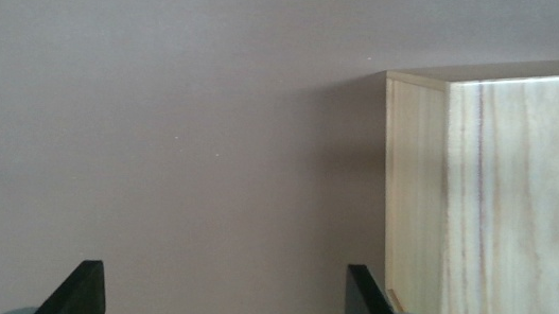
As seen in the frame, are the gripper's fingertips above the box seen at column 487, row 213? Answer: no
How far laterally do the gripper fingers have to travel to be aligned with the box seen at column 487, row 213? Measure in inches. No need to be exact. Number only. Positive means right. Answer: 9
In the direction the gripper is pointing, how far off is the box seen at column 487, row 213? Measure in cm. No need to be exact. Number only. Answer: 23
